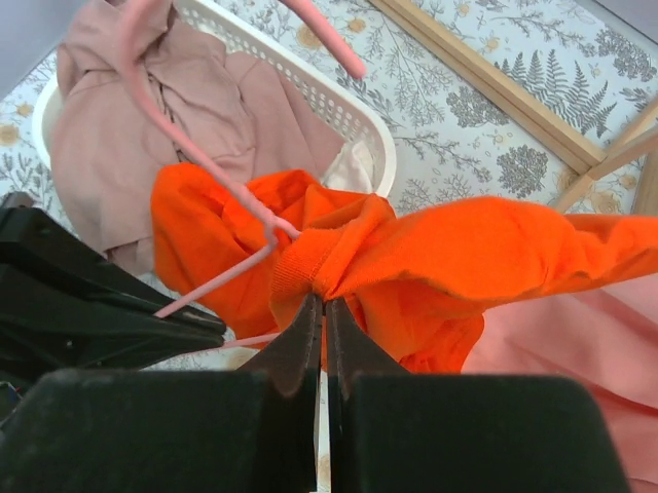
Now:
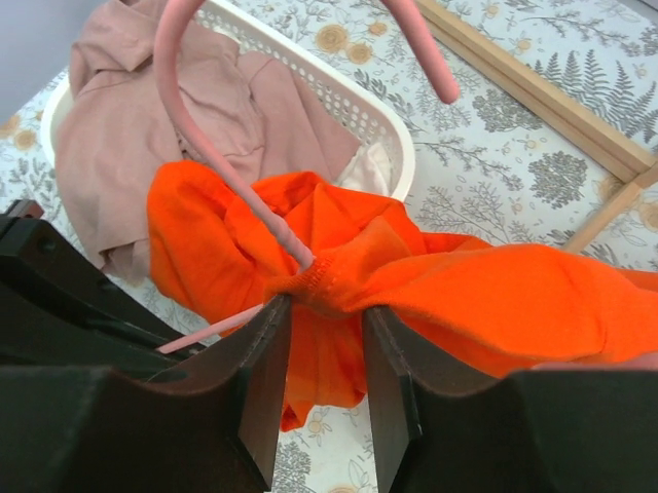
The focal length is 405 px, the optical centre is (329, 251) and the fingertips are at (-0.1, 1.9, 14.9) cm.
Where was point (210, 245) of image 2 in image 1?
[212, 242]
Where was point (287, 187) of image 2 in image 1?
[278, 185]
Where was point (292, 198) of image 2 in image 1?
[283, 195]
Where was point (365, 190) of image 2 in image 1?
[350, 185]
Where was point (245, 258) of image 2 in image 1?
[244, 251]
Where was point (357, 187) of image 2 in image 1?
[342, 182]
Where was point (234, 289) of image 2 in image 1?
[237, 279]
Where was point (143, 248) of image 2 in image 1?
[147, 245]
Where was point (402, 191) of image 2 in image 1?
[385, 187]
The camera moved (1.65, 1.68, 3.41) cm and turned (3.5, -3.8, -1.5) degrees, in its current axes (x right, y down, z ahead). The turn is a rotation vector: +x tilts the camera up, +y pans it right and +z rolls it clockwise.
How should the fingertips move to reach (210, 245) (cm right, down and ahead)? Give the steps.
In image 1: (212, 242)
Lens distortion: small
Without the rotation = (212, 242) rotated by (-3.5, 3.8, 1.5) degrees = (241, 264)
Parallax in x = 241 − 210 = 31 px
Pixels from centre = 241 − 329 = -88 px
Depth = (focal length × move right − pixels from centre × move ahead) / parallax = (405 × 1.65 − (-88) × 3.41) / 31 = (668.25 − (-300.08)) / 31 = 968.33 / 31 = 31.2 cm
Right of the camera = (x − centre x) × depth / focal length = (210 − 329) × 31.2 / 405 = -9.2 cm
Down from the camera = (y − centre y) × depth / focal length = (245 − 251) × 31.2 / 405 = -0.5 cm
Offset = (right, down, depth) − fingertips = (-9.2, -0.5, 31.2) − (-0.1, 1.9, 14.9) = (-9.1, -2.4, 16.3) cm
Between the fingers? no
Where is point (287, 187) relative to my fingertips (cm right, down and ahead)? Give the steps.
In image 1: (278, 185)
Lens distortion: small
Without the rotation = (278, 185) rotated by (-3.5, 3.8, 1.5) degrees = (307, 210)
Parallax in y = 210 − 187 = 23 px
Pixels from centre = 210 − 251 = -41 px
Depth = (focal length × move down − pixels from centre × move ahead) / parallax = (405 × 1.68 − (-41) × 3.41) / 23 = (680.4 − (-139.81)) / 23 = 820.21 / 23 = 35.7 cm
Right of the camera = (x − centre x) × depth / focal length = (287 − 329) × 35.7 / 405 = -3.7 cm
Down from the camera = (y − centre y) × depth / focal length = (187 − 251) × 35.7 / 405 = -5.6 cm
Offset = (right, down, depth) − fingertips = (-3.7, -5.6, 35.7) − (-0.1, 1.9, 14.9) = (-3.6, -7.5, 20.8) cm
Between the fingers? no
